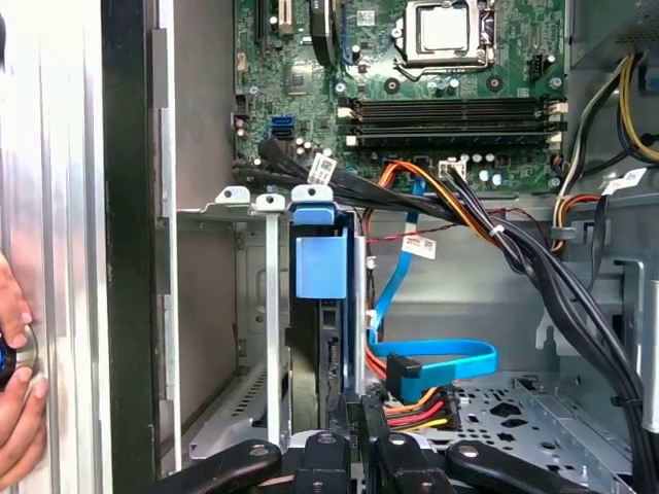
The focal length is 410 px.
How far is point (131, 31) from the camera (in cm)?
15.8
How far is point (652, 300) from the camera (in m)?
0.160
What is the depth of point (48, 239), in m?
0.350
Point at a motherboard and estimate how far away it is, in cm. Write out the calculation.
Location: (438, 84)
Opposite edges: (236, 96), (563, 96)
Apparent size = 563 − 236 = 327 px
Actual size ≈ 24.1 cm
Distance from the camera = focal length × actual size / apparent size = 410 × 24.1 / 327 = 30.2 cm
